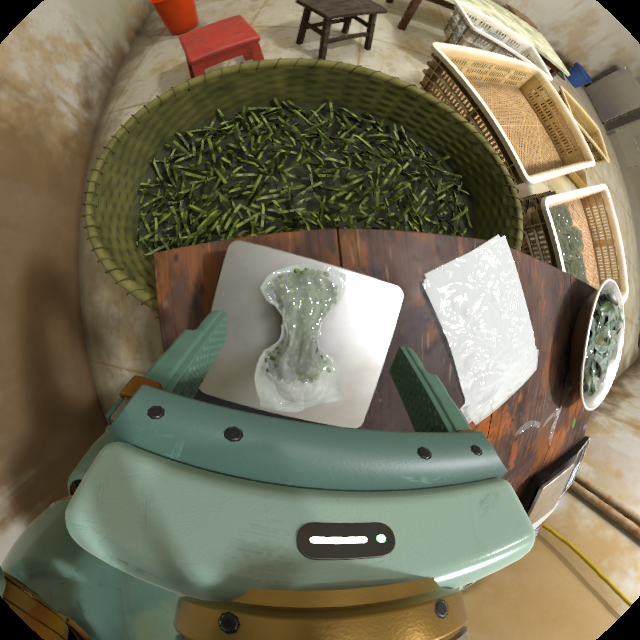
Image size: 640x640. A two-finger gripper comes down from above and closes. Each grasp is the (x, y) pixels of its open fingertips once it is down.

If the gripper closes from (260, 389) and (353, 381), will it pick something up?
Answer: No

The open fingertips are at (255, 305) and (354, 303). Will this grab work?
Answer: Yes

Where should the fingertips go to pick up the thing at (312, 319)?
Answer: [[257, 345], [345, 298]]

